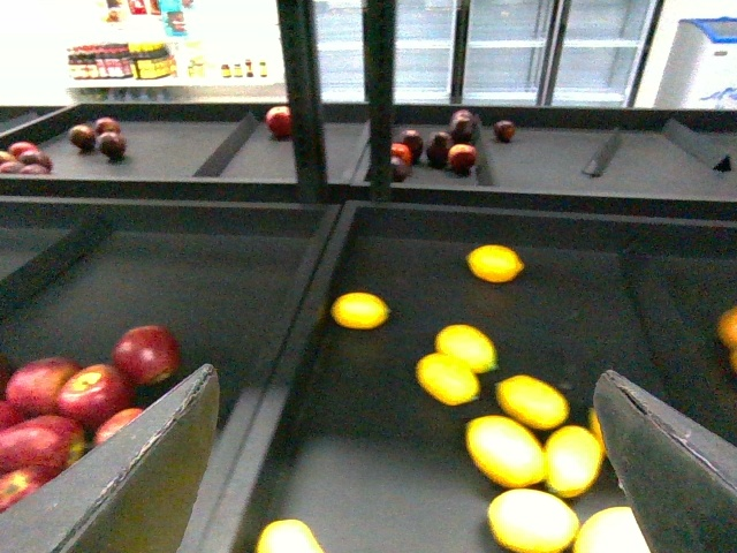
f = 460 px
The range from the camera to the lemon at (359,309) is 71.0 centimeters.
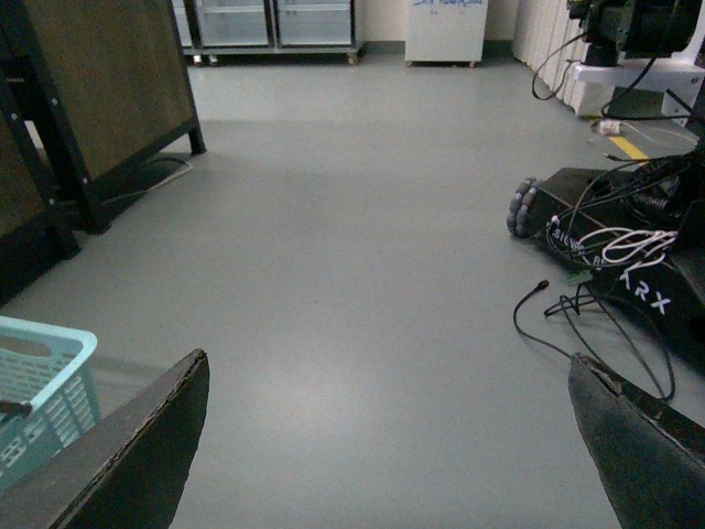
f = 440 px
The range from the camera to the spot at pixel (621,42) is 69.2 centimeters.
